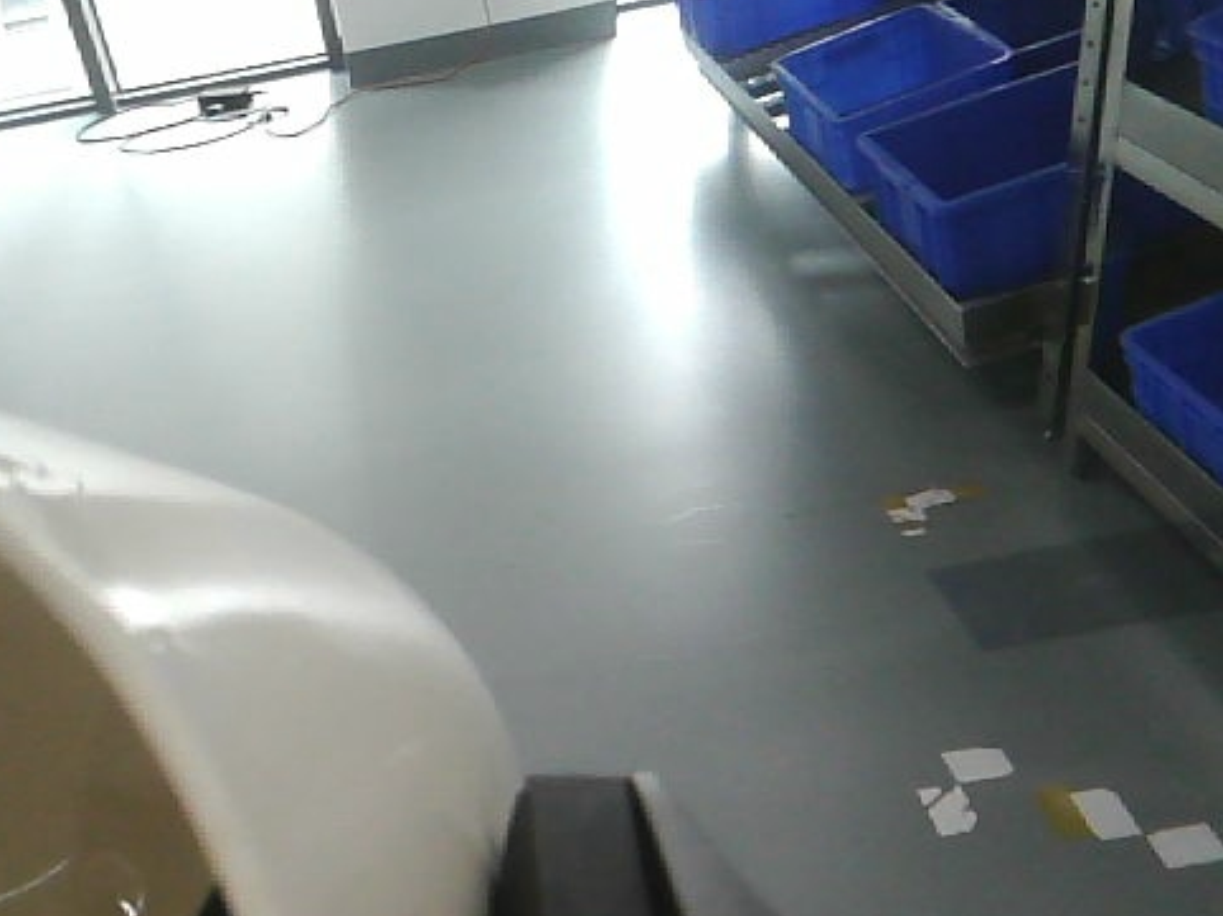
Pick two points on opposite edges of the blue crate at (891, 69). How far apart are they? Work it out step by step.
Physical size: about 36.3 cm
Opposite edges: (800, 140), (961, 16)
Size in the image = sqrt((961 - 800)^2 + (140 - 16)^2) = 203 px
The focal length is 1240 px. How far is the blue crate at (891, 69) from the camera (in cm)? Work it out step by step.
Distance = focal length * physical size / size in the image = 1240 * 36.3 / 203 = 221.7 cm
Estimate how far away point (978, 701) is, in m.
1.49
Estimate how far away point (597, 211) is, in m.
2.94
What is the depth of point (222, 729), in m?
0.08
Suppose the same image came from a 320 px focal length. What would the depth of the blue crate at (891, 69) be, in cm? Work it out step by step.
Distance = focal length * physical size / size in the image = 320 * 36.3 / 203 = 57.2 cm
